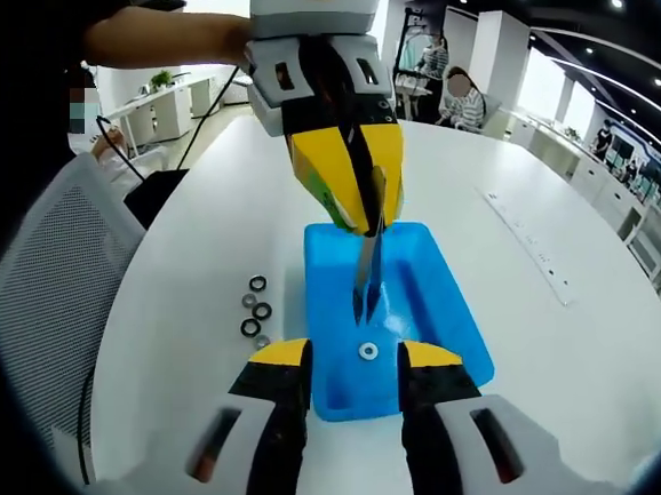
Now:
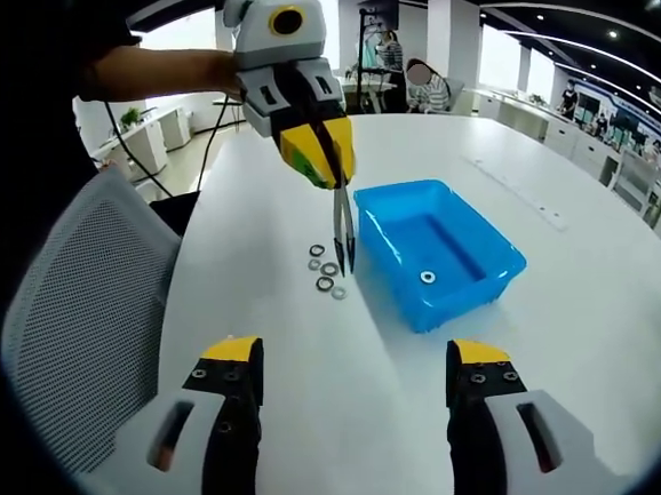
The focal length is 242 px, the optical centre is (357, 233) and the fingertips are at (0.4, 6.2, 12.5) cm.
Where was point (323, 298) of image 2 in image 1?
[243, 345]
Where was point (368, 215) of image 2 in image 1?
[309, 255]
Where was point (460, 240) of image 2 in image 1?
[430, 308]
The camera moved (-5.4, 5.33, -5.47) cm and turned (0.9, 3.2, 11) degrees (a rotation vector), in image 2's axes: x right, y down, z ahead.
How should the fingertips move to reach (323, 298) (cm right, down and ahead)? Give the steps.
Same point in image 1: (243, 345)
Lens distortion: too large to triangulate
Depth ≈ 22.4 cm
Right of the camera ≈ -3.3 cm
Down from the camera ≈ 6.2 cm
From the fingertips = (right, down, depth) − fingertips = (-3.3, 6.2, 22.4) − (0.4, 6.2, 12.5) = (-3.7, 0.0, 9.9) cm
Between the fingers? no
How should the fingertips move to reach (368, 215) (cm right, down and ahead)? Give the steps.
Same point in image 1: (309, 255)
Lens distortion: small
Without the rotation = (309, 255) rotated by (-0.9, -3.2, -11) degrees = (300, 269)
Parallax in x = 300 − 368 = -68 px
Pixels from centre = 300 − 357 = -57 px
Depth = (focal length × move right − pixels from centre × move ahead) ÷ parallax = (242 × (-5.4) − (-57) × (-5.47)) ÷ (-68) = (-1306.8 − 311.79) ÷ (-68) = -1618.59 ÷ (-68) = 23.8 cm
Right of the camera = (x − centre x) × depth ÷ focal length = (368 − 357) × 23.8 ÷ 242 = 1.1 cm
Down from the camera = (y − centre y) × depth ÷ focal length = (215 − 233) × 23.8 ÷ 242 = -1.8 cm
From the fingertips = (right, down, depth) − fingertips = (1.1, -1.8, 23.8) − (0.4, 6.2, 12.5) = (0.7, -8.0, 11.3) cm
Between the fingers? no
